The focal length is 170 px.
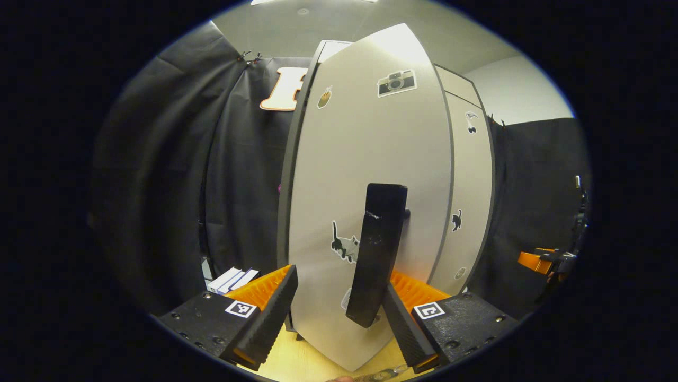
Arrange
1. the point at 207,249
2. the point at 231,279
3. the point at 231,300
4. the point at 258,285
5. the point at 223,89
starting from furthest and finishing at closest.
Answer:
the point at 207,249
the point at 223,89
the point at 231,279
the point at 258,285
the point at 231,300

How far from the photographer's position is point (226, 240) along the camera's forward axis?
58.1cm

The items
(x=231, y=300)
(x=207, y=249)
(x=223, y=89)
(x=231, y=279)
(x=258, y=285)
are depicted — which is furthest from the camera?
(x=207, y=249)

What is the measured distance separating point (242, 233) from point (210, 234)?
16.1 centimetres

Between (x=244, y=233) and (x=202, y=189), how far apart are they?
0.268 metres

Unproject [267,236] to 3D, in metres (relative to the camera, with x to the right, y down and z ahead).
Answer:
(-0.282, 0.192, 0.618)

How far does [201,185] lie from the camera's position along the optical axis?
1.626 ft

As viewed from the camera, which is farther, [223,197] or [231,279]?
[223,197]

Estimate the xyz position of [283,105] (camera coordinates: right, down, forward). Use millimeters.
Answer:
(-213, -399, 559)

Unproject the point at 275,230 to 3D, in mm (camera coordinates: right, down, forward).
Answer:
(-246, 160, 620)

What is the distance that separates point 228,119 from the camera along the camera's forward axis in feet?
1.735

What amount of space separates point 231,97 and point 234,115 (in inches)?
4.58

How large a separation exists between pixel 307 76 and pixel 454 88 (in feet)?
1.285

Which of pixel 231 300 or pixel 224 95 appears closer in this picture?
pixel 231 300

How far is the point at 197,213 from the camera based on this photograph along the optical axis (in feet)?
1.575

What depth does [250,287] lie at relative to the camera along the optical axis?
8.4cm

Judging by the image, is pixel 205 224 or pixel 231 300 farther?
pixel 205 224

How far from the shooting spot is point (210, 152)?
1.688 feet

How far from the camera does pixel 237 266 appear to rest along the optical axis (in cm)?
60.7

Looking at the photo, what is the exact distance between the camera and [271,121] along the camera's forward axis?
22.43 inches

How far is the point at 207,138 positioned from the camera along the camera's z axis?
1.557 ft

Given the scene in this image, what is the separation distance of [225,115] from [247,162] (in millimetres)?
264

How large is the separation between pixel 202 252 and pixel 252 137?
59.6 cm
